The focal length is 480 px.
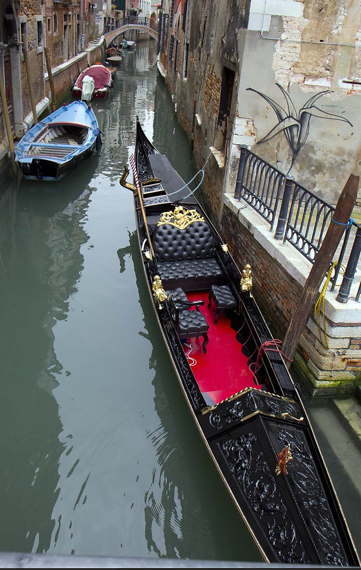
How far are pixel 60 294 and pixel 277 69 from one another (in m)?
3.30

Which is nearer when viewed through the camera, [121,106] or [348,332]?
[348,332]

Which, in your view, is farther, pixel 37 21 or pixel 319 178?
pixel 37 21

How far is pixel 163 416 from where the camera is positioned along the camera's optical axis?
12.4ft

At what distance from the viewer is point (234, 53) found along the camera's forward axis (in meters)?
5.35

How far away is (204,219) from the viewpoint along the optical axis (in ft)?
16.4

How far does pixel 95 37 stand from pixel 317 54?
74.3 ft

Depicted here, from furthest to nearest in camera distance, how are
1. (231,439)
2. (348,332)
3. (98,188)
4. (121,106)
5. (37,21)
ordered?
(121,106) > (37,21) > (98,188) > (348,332) > (231,439)

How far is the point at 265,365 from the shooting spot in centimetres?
363

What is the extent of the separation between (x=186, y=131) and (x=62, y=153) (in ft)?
12.3

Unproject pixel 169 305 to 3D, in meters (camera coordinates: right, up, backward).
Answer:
(-0.09, -0.17, -4.04)

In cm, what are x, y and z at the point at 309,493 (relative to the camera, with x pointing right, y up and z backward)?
(68, -110, -261)

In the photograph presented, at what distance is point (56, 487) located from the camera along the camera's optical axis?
315 centimetres

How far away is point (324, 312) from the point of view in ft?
11.8

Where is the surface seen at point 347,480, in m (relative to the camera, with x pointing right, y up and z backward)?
(1.06, -1.24, -3.14)

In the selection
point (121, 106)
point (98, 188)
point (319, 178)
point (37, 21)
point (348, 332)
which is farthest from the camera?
point (121, 106)

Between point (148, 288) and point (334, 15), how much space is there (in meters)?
3.30

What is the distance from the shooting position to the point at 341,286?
3.49 meters

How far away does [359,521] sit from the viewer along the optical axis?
2924 millimetres

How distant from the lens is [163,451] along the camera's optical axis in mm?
3485

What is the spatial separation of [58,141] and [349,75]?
243 inches

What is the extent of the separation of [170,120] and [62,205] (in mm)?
7210

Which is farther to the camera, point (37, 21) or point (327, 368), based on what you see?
point (37, 21)
